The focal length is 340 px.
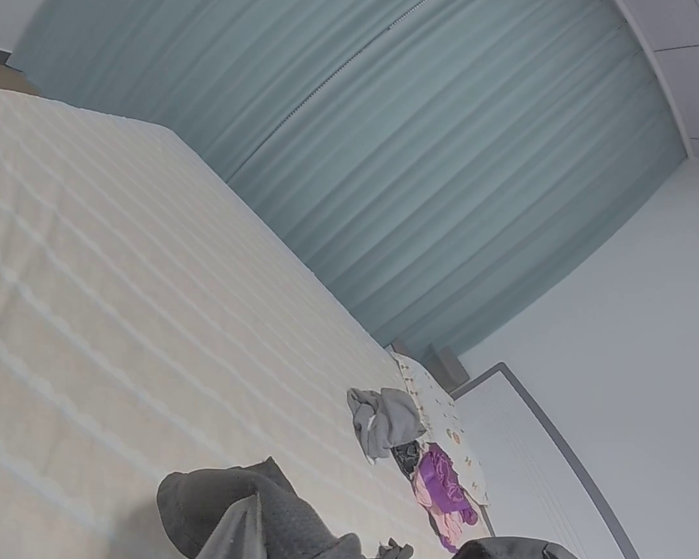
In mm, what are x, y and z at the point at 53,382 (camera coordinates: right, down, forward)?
(-264, 86, 217)

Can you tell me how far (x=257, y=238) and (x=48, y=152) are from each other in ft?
2.452

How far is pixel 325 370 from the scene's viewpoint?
0.818 metres

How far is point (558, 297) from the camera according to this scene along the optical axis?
1913mm

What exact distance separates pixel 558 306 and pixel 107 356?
216.4 centimetres

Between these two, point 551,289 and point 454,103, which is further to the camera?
point 551,289

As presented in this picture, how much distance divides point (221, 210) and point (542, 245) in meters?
1.797

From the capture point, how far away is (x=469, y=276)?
195.2 centimetres

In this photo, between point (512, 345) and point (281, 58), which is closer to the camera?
point (281, 58)

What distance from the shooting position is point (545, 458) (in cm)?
120.2

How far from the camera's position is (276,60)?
4.878 feet

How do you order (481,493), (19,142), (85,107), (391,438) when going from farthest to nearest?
(85,107), (481,493), (391,438), (19,142)

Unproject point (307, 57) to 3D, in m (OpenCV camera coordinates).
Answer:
(-0.153, -1.077, 1.499)

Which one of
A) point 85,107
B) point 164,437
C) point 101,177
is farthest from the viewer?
point 85,107

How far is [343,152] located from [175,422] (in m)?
1.572

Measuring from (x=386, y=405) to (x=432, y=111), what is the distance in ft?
4.820

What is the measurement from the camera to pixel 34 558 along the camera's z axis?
109mm

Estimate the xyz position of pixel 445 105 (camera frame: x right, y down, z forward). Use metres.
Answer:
(0.502, -0.869, 1.640)

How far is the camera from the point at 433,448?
87.2cm

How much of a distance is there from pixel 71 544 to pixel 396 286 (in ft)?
6.065

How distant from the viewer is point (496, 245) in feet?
6.254

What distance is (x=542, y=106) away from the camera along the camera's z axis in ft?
5.516

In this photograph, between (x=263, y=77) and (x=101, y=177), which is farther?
(x=263, y=77)
